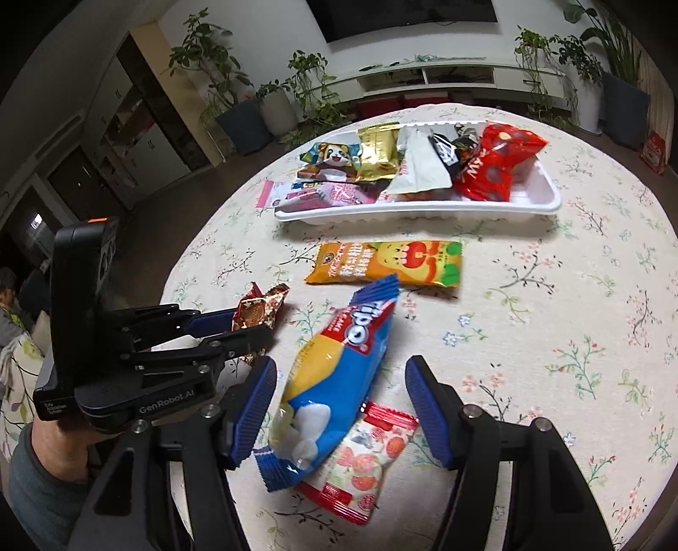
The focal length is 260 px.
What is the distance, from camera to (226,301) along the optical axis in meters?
0.241

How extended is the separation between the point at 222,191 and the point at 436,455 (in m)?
2.262

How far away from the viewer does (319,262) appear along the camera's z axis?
219 mm

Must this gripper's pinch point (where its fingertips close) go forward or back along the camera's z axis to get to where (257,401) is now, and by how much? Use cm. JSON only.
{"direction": "back", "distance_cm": 4.1}

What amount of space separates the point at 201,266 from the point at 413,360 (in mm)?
292

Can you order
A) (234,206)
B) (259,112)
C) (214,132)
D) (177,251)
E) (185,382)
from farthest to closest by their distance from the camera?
(214,132), (259,112), (177,251), (234,206), (185,382)

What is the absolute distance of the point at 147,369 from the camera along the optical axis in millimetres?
111

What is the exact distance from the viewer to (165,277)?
1.494m

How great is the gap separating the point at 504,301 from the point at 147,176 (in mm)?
4624

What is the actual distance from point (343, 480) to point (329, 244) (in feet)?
0.601

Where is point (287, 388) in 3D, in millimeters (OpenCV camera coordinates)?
(-28, 49, 128)

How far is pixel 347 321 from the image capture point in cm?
13.7

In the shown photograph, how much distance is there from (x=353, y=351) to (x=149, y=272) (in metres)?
2.177

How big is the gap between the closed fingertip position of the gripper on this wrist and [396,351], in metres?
0.044

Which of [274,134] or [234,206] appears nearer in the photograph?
[234,206]

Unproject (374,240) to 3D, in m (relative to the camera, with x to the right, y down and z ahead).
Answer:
(0.030, -0.046, 0.221)

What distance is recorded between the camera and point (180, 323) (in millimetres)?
177

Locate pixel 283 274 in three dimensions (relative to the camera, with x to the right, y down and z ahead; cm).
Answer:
(-5.2, -1.8, 23.5)

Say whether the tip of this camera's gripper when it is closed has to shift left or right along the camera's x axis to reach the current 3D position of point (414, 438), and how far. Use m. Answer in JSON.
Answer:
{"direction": "right", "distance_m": 0.039}

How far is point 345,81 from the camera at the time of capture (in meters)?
1.435

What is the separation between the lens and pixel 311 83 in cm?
152.0

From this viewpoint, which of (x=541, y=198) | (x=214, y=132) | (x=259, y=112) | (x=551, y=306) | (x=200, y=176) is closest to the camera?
(x=551, y=306)

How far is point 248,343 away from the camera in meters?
0.163

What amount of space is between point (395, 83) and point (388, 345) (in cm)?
216.3

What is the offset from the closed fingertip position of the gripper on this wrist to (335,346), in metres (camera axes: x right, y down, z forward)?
(-0.004, -0.010, 0.001)

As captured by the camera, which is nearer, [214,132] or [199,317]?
[199,317]

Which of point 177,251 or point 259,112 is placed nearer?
point 177,251
